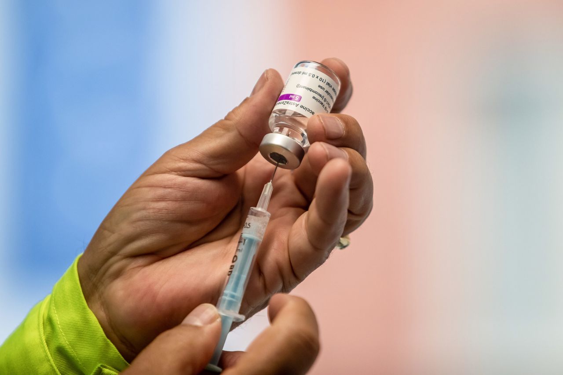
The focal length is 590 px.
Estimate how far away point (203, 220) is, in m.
0.283
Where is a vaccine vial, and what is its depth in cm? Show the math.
Position in the image: (297, 112)
Endpoints: (274, 164), (321, 63)
Size in the image = √((321 − 274)² + (164 − 63)²) = 111 px
Actual size ≈ 4.8 cm
Depth = focal length × actual size ÷ size in the image = 590 × 4.8 ÷ 111 = 25.5 cm
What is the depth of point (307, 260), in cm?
25.4
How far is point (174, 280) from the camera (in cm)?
26.5
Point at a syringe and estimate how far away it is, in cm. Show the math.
Position in the image: (241, 268)
Endpoints: (210, 370), (276, 165)
Size in the image = √((276 − 210)² + (370 − 165)²) = 215 px
Actual size ≈ 8.8 cm
Depth = focal length × actual size ÷ size in the image = 590 × 8.8 ÷ 215 = 24.1 cm
